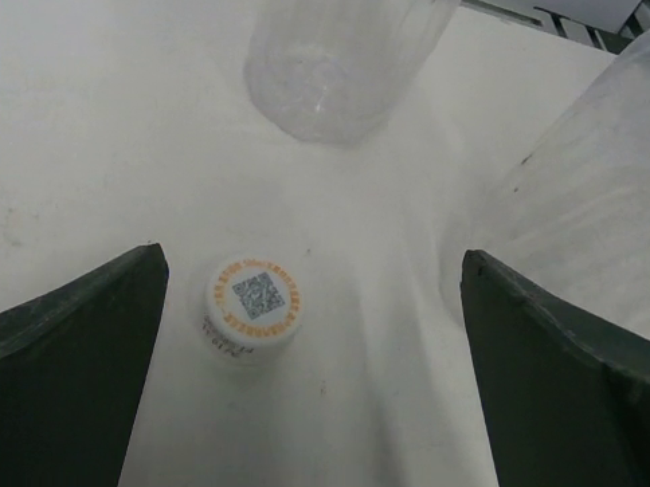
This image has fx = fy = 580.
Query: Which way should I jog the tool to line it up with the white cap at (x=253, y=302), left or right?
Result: Left
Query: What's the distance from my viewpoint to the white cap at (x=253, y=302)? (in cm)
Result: 16.1 centimeters
